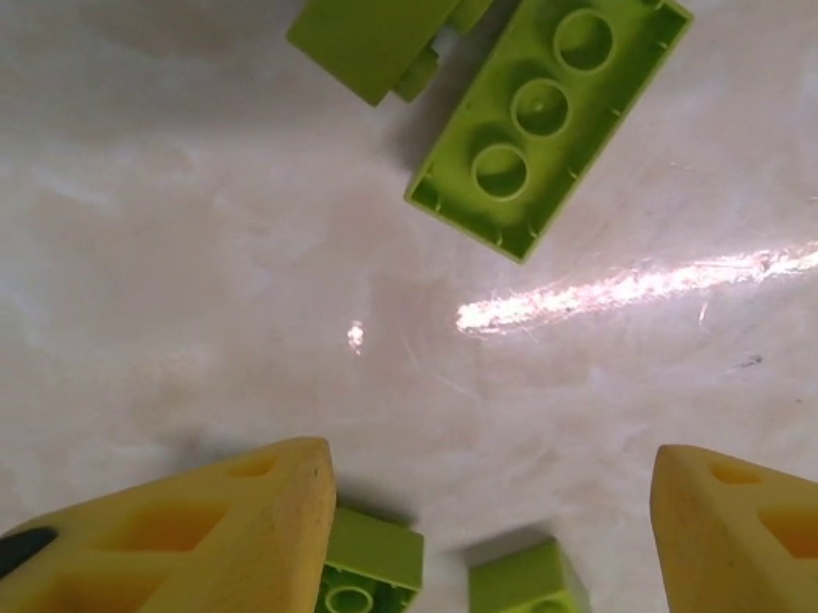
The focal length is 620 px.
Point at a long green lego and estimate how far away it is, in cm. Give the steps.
Pixel: (585, 43)
Endpoints: (488, 63), (608, 140)
Apparent size = sqrt((608 - 488)**2 + (140 - 63)**2) = 143 px
True size ~ 3.0 cm
Distance = focal length * true size / apparent size = 620 * 3.0 / 143 = 13.0 cm
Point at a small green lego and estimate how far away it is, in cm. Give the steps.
Pixel: (534, 582)
Endpoints: (469, 578), (577, 578)
Apparent size = 577 - 469 = 108 px
True size ~ 3.4 cm
Distance = focal length * true size / apparent size = 620 * 3.4 / 108 = 19.5 cm
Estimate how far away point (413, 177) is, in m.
0.13
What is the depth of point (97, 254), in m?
0.15
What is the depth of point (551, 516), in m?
0.19
